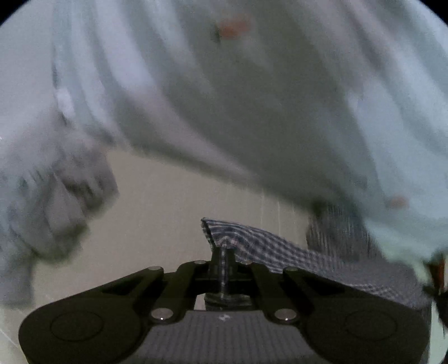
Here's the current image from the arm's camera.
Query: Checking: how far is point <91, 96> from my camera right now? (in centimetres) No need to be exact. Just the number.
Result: 40
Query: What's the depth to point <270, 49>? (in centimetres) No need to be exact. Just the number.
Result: 26
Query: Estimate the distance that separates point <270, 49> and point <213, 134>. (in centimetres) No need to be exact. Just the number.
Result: 21
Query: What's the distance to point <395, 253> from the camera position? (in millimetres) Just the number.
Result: 451
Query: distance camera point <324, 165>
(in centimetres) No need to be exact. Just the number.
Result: 37
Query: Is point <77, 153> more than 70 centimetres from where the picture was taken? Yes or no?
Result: No.
